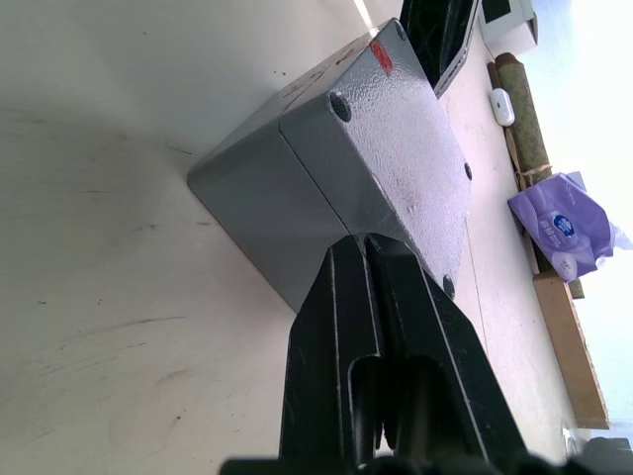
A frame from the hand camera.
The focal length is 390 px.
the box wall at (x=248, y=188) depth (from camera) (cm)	10.8
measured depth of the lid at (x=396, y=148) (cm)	11.1
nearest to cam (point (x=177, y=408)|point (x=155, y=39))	point (x=177, y=408)
